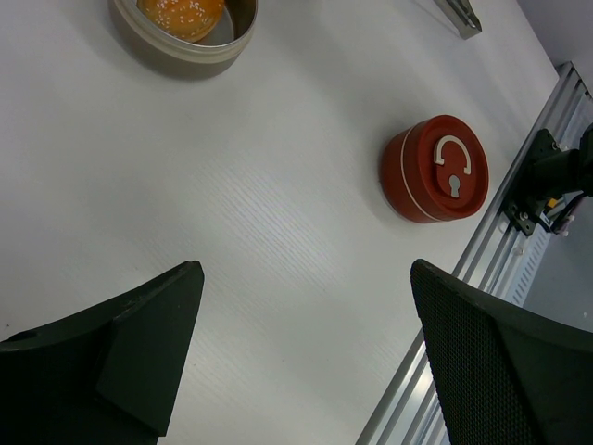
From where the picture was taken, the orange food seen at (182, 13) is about 11.0 inches away.
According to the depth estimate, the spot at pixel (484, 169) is 16.3 inches from the camera.
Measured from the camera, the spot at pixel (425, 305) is 5.2 inches away.
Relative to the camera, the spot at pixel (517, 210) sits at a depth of 20.9 inches.
